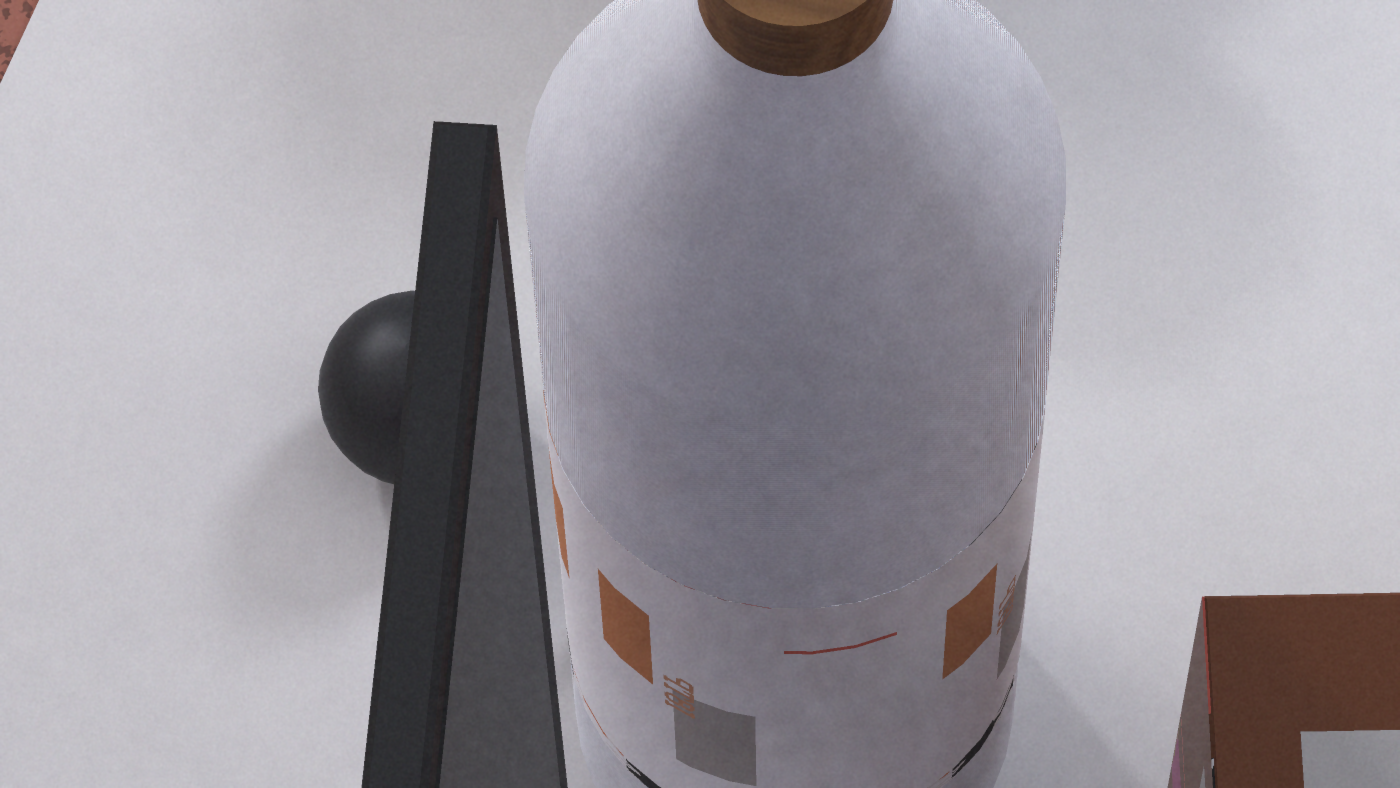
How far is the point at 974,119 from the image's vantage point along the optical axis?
85.0 centimetres

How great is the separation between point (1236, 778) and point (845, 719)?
0.251ft

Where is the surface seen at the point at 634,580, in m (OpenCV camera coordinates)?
(-0.011, 0.033, 0.947)

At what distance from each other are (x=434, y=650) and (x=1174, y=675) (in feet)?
1.504

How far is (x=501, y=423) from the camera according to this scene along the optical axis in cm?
71.2

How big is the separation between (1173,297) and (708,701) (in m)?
0.192

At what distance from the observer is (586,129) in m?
0.860

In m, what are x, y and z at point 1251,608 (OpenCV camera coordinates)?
(0.097, 0.038, 0.959)

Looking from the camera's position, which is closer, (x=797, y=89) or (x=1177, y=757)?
(x=797, y=89)

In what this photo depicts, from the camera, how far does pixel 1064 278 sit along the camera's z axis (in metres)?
1.129

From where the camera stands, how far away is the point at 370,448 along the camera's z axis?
1.085 meters

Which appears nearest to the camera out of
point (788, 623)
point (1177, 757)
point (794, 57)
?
point (794, 57)

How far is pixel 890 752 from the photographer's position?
3.295 ft

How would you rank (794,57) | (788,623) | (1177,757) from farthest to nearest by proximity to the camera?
(1177,757) > (788,623) > (794,57)

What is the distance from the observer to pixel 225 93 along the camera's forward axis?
115.0 centimetres

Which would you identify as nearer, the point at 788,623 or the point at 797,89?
the point at 797,89

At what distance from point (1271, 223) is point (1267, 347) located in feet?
0.094

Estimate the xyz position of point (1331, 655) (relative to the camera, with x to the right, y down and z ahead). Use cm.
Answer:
(11.1, 4.6, 95.6)

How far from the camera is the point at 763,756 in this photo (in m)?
0.997

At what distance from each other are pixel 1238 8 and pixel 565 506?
10.25 inches

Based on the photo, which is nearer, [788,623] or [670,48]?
[670,48]

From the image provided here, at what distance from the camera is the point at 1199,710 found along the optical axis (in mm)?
971
